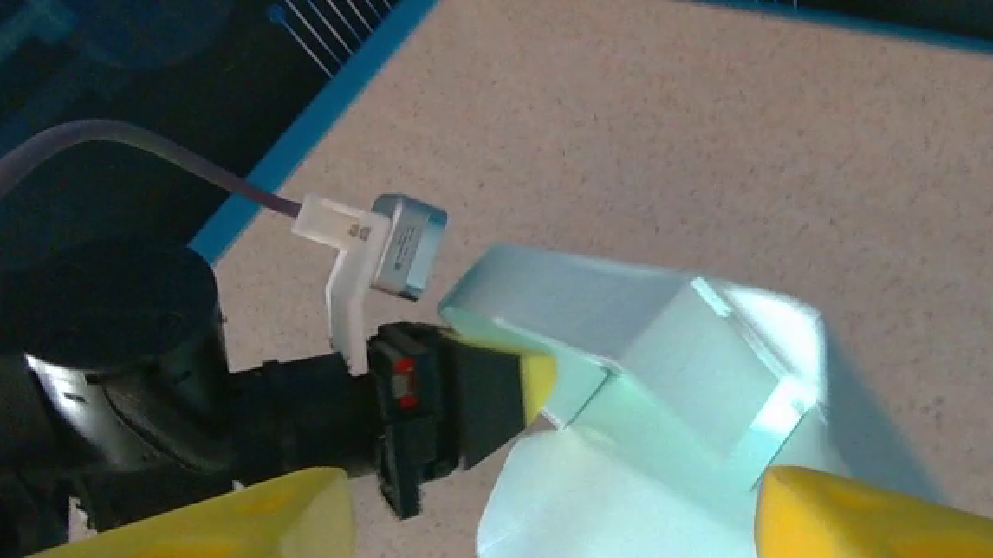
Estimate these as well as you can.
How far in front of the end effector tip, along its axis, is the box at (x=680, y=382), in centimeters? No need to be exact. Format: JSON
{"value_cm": 9}
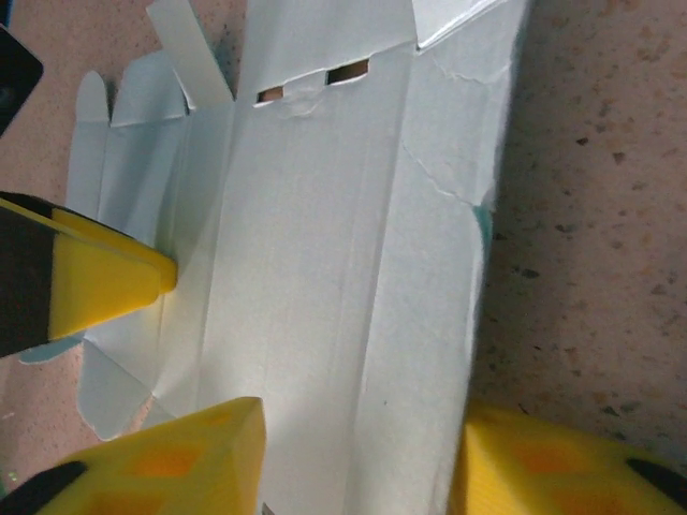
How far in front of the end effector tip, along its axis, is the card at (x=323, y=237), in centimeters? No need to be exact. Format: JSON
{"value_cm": 6}
